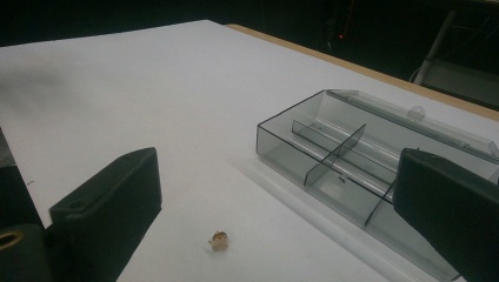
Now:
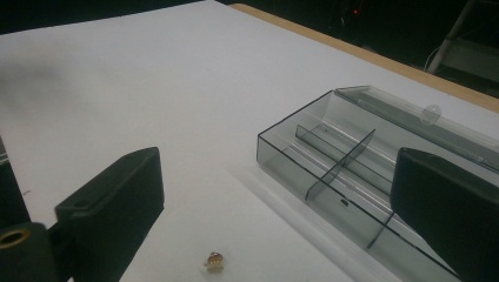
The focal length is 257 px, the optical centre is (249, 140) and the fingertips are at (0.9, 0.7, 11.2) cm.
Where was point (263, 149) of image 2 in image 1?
[262, 139]
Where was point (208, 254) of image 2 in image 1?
[213, 233]
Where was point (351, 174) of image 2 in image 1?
[346, 163]
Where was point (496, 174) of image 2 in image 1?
[478, 158]
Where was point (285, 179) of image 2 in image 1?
[284, 167]
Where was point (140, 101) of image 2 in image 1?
[141, 104]
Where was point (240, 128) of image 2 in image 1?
[238, 126]
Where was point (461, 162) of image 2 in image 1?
[447, 150]
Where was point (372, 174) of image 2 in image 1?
[366, 163]
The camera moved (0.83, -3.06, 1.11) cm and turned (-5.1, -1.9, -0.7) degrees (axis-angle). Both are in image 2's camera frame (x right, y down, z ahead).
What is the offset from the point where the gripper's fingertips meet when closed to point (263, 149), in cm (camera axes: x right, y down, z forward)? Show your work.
In image 1: (262, 139)
Lens distortion: small
Without the rotation = (262, 139) rotated by (5.1, 1.9, 0.7) degrees = (271, 116)
Parallax in y = 116 - 149 = -33 px
Pixels from centre = 116 - 140 = -24 px
Depth = (focal length * move down - pixels from centre * move ahead) / parallax = (257 * (-3.06) - (-24) * 1.11) / (-33) = (-786.42 - (-26.64)) / (-33) = -759.78 / (-33) = 23.0 cm
Right of the camera = (x - centre x) * depth / focal length = (263 - 249) * 23.0 / 257 = 1.3 cm
Down from the camera = (y - centre y) * depth / focal length = (149 - 140) * 23.0 / 257 = 0.8 cm
From the fingertips = (right, down, depth) - fingertips = (1.3, 0.8, 23.0) - (0.9, 0.7, 11.2) = (0.4, 0.1, 11.8) cm
Between the fingers? no
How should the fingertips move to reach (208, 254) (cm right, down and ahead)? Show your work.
In image 1: (213, 233)
Lens distortion: small
Without the rotation = (213, 233) rotated by (5.1, 1.9, 0.7) degrees = (222, 207)
Parallax in y = 207 - 254 = -47 px
Pixels from centre = 207 - 140 = 67 px
Depth = (focal length * move down - pixels from centre * move ahead) / parallax = (257 * (-3.06) - 67 * 1.11) / (-47) = (-786.42 - 74.37) / (-47) = -860.79 / (-47) = 18.3 cm
Right of the camera = (x - centre x) * depth / focal length = (208 - 249) * 18.3 / 257 = -2.9 cm
Down from the camera = (y - centre y) * depth / focal length = (254 - 140) * 18.3 / 257 = 8.1 cm
From the fingertips = (right, down, depth) - fingertips = (-2.9, 8.1, 18.3) - (0.9, 0.7, 11.2) = (-3.8, 7.4, 7.1) cm
Between the fingers? no
